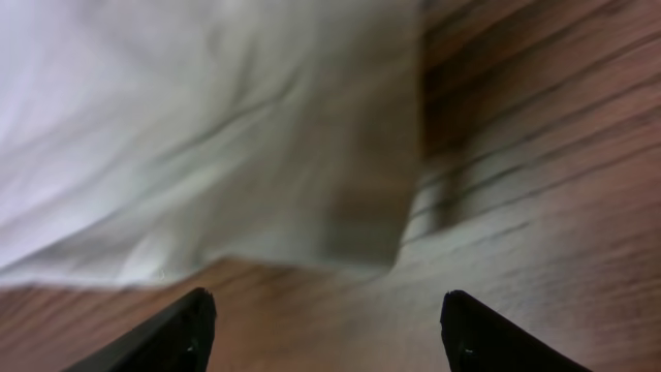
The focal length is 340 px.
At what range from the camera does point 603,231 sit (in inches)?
4.13

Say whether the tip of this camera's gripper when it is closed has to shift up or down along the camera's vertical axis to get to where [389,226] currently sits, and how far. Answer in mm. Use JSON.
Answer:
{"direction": "up", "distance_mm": 20}

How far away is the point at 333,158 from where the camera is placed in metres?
0.11

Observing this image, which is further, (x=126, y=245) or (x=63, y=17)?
(x=126, y=245)

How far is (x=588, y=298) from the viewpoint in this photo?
4.59 inches

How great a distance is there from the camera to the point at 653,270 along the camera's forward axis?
10.8cm

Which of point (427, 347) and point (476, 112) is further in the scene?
point (427, 347)

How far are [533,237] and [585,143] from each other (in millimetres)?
33

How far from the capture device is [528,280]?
11.7 centimetres

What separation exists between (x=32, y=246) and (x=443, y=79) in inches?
7.26

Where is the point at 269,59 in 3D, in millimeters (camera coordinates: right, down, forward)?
(-17, -37, 98)

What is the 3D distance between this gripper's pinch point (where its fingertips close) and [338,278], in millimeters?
36

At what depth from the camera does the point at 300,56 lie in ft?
0.32

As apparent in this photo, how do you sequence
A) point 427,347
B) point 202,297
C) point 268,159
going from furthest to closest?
1. point 427,347
2. point 268,159
3. point 202,297

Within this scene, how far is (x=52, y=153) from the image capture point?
126 mm

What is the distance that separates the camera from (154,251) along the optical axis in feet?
0.46

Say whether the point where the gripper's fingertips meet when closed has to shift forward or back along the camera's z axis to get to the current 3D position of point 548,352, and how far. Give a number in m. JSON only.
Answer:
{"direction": "back", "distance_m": 0.036}

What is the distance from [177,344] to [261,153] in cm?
6.1

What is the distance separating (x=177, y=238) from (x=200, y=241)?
10 millimetres

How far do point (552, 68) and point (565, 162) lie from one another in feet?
0.09

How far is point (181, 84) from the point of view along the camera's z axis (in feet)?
0.35

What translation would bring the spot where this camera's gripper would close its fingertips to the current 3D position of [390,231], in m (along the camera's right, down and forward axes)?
(0.022, -0.018, 0.023)

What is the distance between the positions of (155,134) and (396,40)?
0.277 ft

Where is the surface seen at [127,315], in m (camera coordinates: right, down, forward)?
(-0.098, 0.064, 0.162)

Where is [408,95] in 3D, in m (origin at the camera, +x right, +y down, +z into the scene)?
(0.023, -0.026, 0.096)

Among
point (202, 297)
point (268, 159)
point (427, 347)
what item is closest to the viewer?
point (202, 297)

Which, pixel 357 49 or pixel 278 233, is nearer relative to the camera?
pixel 357 49
